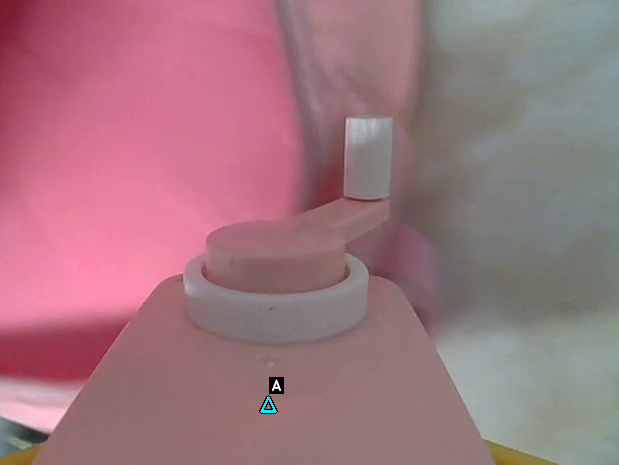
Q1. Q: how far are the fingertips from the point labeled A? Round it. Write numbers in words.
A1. Three centimetres.

